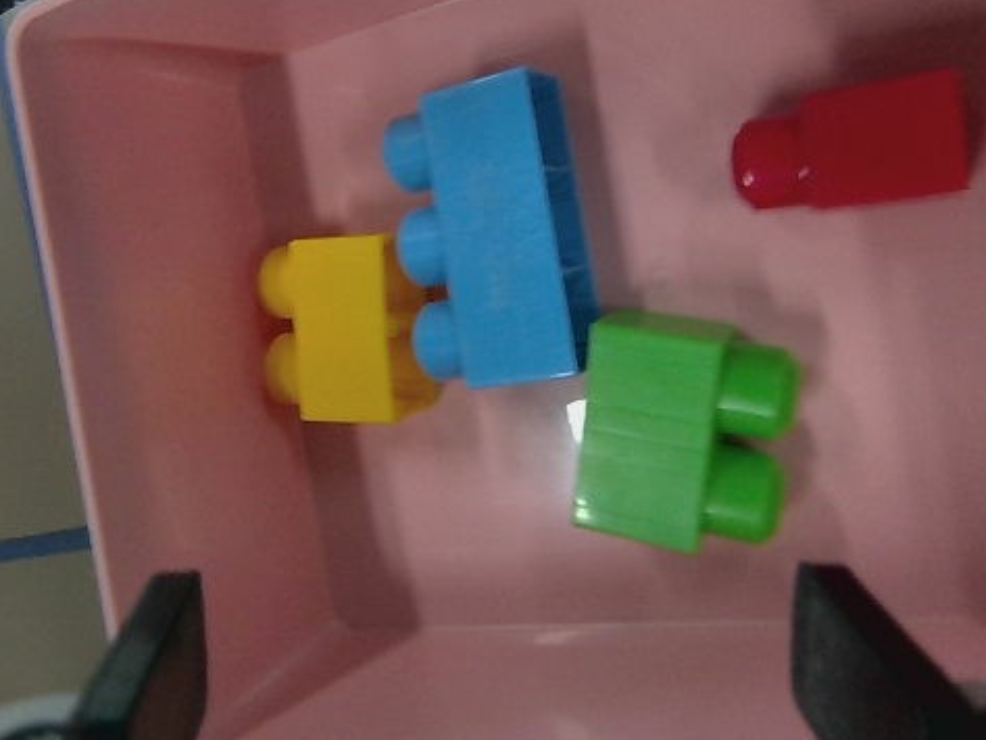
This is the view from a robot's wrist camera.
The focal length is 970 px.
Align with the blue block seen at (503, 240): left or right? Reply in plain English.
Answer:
To center on the blue block seen at (503, 240), the arm must translate right.
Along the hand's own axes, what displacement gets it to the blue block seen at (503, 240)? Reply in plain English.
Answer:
The TCP reaches the blue block seen at (503, 240) after a tool-frame translation of 1.3 cm to the right, 4.2 cm up and 14.3 cm forward.
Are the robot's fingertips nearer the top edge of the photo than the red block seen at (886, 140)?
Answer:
No.
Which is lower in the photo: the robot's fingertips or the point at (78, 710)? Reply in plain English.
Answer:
In the photo, the point at (78, 710) appears lower than the robot's fingertips.
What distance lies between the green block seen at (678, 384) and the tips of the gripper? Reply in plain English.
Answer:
The straight-line distance between the gripper tips and the green block seen at (678, 384) is 13.4 cm.
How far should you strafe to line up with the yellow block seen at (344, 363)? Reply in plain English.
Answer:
In the left-right direction, the yellow block seen at (344, 363) is displaced from the claw by 3.8 cm to the left.
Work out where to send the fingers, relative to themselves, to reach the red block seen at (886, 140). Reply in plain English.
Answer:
Your fingertips get to the red block seen at (886, 140) if you move the hand 11.3 cm to the right, 7.3 cm up and 10.9 cm forward.
